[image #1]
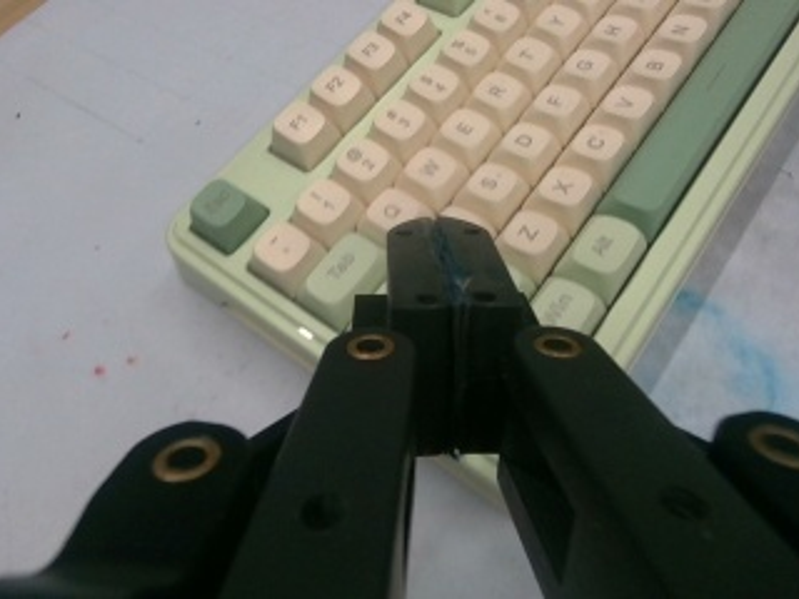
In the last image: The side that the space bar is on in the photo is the right.
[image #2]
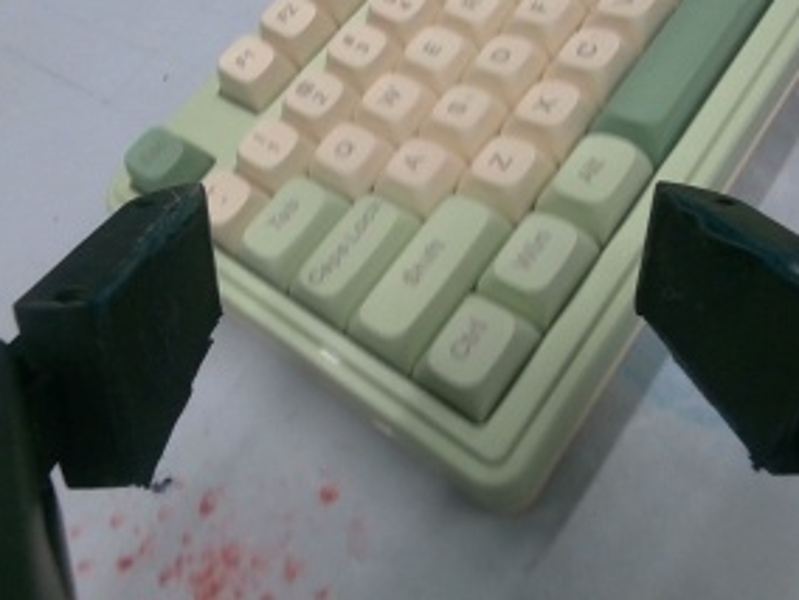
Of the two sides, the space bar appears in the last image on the right.
